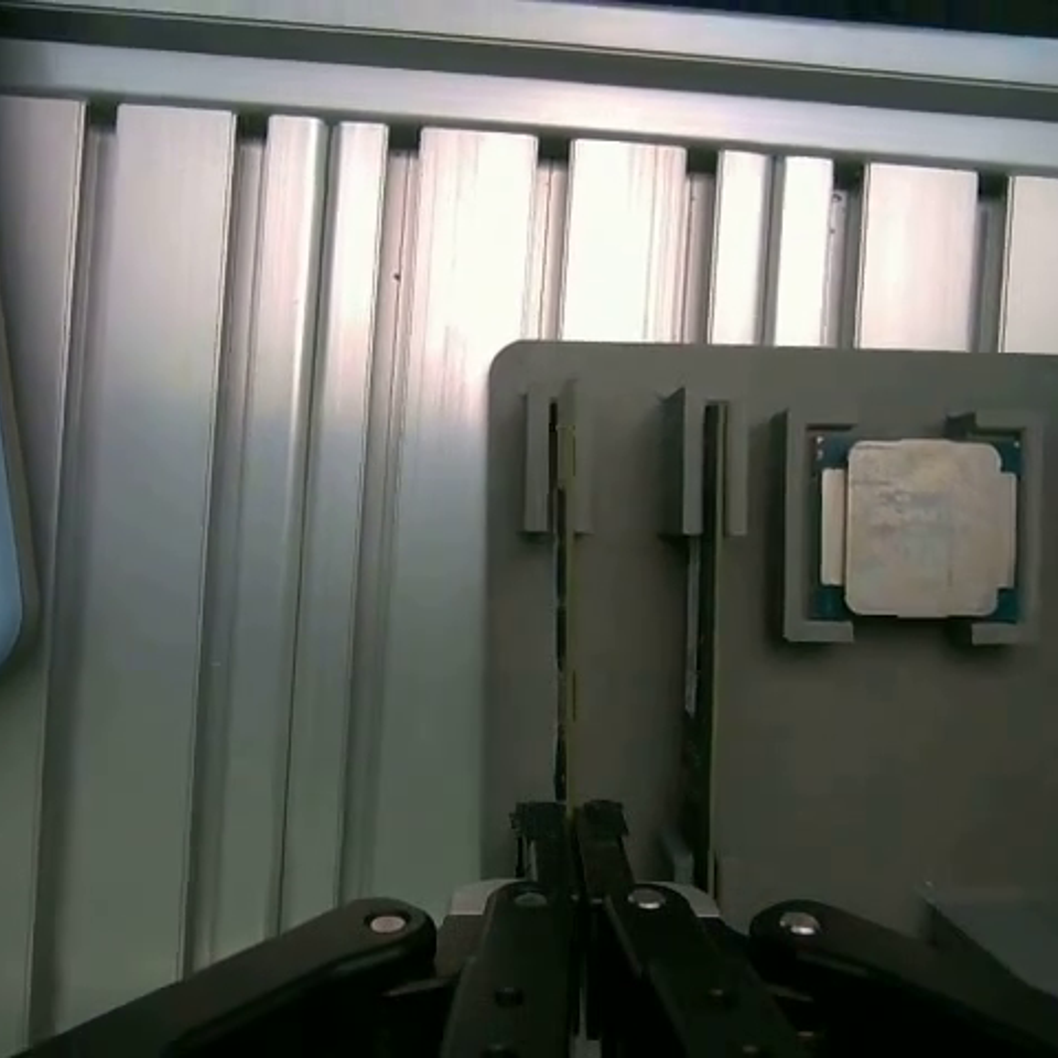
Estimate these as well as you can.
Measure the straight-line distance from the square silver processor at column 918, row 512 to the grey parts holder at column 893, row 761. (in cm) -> approximately 6.6cm
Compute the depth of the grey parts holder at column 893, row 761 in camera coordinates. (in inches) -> approximately 8.8in
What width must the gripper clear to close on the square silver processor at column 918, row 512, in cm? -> approximately 4.8cm
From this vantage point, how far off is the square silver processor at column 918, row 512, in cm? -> approximately 21.1cm
